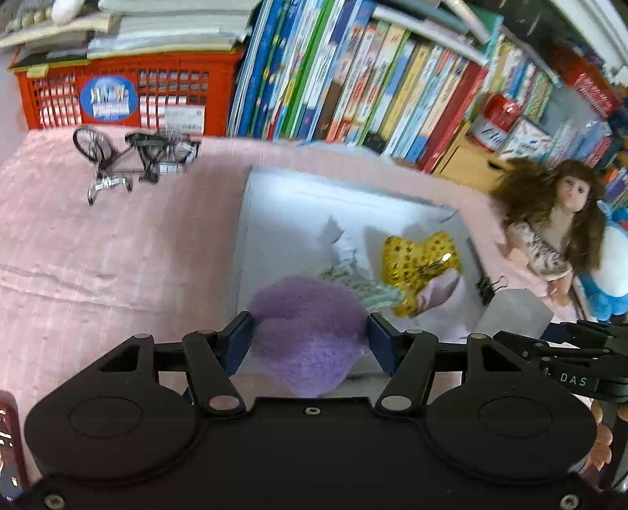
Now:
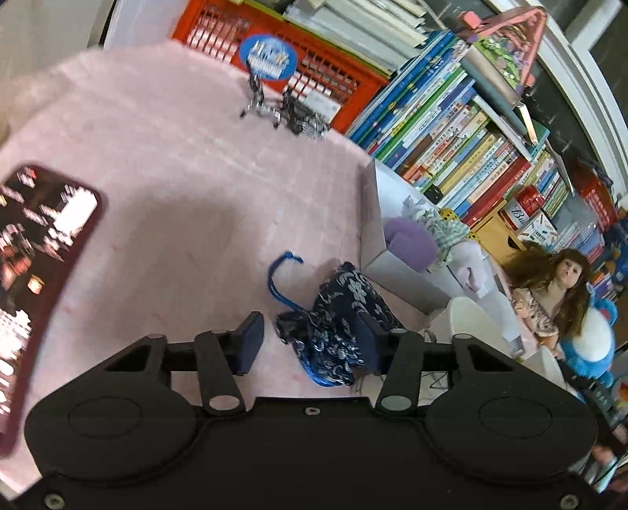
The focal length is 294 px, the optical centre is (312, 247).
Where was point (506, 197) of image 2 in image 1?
[469, 116]
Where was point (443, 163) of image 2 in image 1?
[370, 105]
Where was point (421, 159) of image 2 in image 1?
[338, 112]
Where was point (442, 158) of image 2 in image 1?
[365, 100]
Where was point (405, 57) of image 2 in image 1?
[242, 14]
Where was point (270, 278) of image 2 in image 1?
hidden
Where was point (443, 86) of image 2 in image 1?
[322, 16]
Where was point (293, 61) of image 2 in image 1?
[131, 89]
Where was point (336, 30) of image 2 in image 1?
[148, 33]
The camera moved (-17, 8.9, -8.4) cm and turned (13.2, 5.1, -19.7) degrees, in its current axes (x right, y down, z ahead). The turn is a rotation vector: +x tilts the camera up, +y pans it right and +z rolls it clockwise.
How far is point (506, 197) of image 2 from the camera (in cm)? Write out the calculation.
In image 1: (469, 116)
Lens distortion: too large to triangulate
Depth: about 56.3 cm
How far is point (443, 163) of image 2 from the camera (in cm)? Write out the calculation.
In image 1: (370, 105)
Lens distortion: too large to triangulate
Depth: about 55.9 cm
